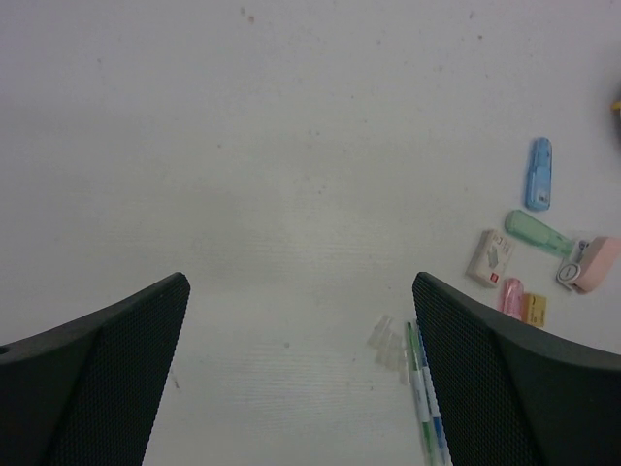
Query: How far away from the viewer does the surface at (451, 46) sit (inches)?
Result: 16.5 in
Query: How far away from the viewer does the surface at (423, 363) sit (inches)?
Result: 14.4 in
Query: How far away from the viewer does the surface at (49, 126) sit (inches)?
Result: 12.2 in
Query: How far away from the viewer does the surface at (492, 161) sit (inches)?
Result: 16.3 in
